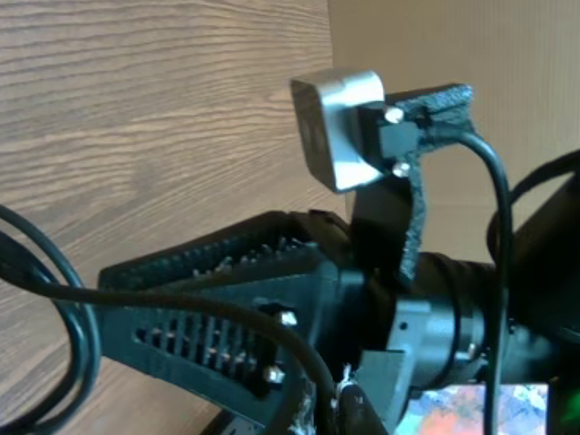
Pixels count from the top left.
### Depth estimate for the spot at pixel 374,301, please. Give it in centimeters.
17

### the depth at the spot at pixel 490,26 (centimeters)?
80

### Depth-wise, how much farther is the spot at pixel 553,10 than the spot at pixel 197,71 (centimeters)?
16

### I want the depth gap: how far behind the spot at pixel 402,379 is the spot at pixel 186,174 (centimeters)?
41

